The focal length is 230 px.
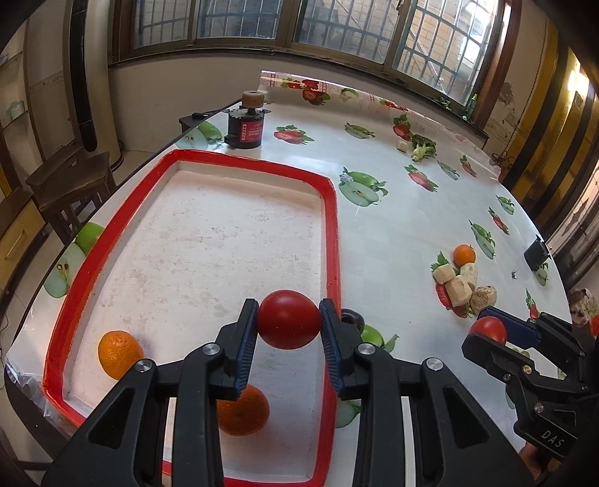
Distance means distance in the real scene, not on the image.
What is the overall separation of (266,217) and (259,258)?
5.3cm

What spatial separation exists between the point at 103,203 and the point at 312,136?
1.212 ft

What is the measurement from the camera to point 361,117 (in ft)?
1.761

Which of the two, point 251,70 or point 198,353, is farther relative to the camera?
point 251,70

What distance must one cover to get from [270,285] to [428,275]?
18.4 centimetres

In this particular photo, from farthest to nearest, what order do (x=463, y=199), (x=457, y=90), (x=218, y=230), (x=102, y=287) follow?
1. (x=457, y=90)
2. (x=463, y=199)
3. (x=218, y=230)
4. (x=102, y=287)

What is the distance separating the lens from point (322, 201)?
27.3 centimetres

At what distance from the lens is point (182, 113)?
1.332 metres

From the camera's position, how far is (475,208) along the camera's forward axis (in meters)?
0.383

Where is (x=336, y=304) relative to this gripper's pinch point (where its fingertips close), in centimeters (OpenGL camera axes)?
(3.6, -0.8, -3.2)

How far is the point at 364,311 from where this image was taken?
0.637 feet

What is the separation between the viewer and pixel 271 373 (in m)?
0.147

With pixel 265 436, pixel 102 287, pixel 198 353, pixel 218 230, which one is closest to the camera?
pixel 198 353

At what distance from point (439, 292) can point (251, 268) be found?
0.690ft

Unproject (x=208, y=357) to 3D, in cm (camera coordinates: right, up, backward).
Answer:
(-2.9, -4.0, -7.3)

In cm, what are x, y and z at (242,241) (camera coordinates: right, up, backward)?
(-4.3, 0.4, -21.5)

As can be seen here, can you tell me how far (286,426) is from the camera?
0.405 ft

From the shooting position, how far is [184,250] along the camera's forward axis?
0.643ft

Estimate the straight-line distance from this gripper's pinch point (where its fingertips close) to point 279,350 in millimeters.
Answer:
52

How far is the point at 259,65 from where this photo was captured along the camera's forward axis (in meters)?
1.040

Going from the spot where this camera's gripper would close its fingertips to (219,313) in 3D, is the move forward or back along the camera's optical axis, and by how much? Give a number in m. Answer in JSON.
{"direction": "forward", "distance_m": 0.037}

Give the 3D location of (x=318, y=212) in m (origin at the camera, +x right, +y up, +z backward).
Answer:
(0.035, 0.038, -0.264)

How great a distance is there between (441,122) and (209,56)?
4.858 feet

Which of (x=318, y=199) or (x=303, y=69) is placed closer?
(x=318, y=199)

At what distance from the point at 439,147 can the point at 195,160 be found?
671mm

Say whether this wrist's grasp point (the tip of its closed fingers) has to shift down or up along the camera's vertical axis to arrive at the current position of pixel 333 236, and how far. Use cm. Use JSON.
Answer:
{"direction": "up", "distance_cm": 4.4}
